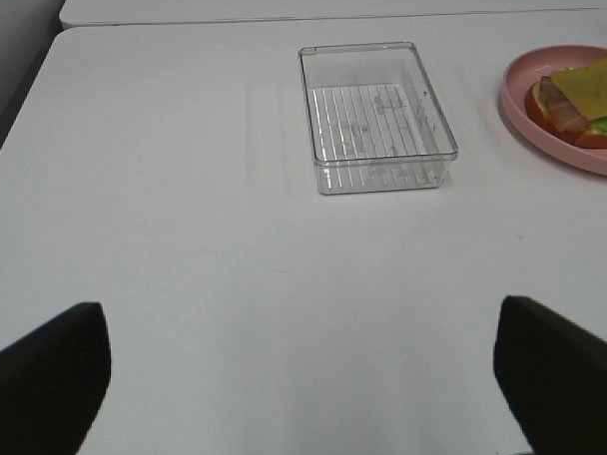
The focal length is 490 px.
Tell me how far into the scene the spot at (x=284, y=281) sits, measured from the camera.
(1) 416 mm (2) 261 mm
(1) 416 mm
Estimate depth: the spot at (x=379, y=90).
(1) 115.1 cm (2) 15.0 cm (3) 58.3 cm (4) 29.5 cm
(3) 58.3 cm
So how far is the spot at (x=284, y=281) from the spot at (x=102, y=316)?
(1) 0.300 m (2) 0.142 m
(1) 0.300 m
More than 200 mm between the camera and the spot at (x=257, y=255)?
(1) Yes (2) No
(1) Yes
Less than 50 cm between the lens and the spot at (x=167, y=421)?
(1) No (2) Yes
(2) Yes
